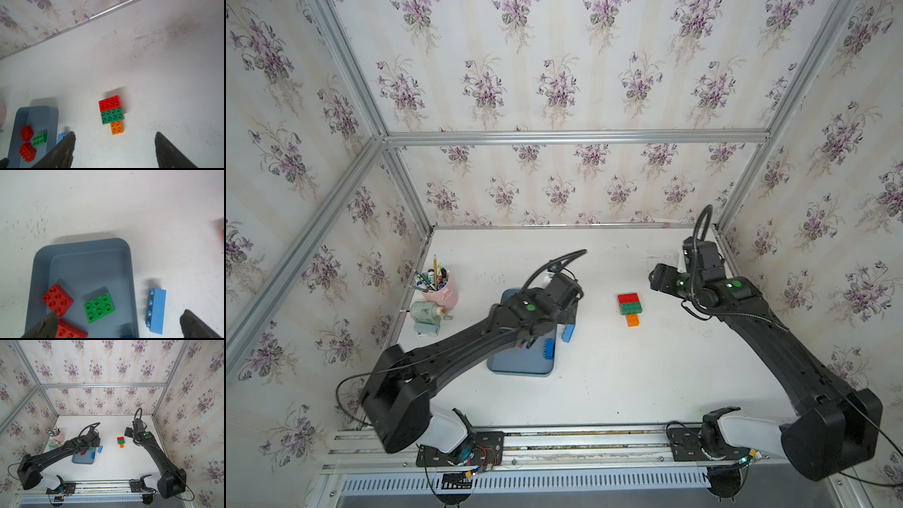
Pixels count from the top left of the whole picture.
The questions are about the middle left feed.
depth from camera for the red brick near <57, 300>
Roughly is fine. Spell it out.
Twenty-three centimetres.
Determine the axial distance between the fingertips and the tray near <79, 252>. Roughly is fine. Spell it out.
Eighteen centimetres.
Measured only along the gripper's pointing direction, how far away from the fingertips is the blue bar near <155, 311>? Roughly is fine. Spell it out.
Eight centimetres.
